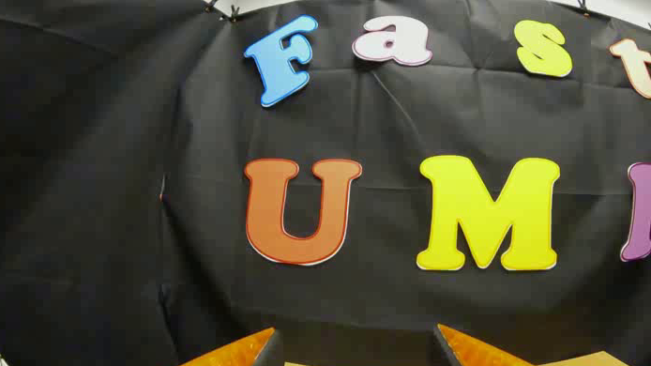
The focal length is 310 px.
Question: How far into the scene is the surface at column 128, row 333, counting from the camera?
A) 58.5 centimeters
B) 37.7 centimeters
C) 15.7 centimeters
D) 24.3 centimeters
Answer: A

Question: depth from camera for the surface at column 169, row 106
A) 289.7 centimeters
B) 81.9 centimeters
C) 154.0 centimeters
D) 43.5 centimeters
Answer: B

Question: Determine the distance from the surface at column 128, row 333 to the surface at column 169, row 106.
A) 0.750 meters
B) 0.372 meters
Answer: A

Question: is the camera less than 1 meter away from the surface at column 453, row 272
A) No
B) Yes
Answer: B

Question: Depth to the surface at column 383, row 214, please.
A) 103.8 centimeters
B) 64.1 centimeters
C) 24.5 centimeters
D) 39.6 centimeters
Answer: B

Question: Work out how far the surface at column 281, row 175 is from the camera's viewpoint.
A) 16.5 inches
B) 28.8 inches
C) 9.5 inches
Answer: B

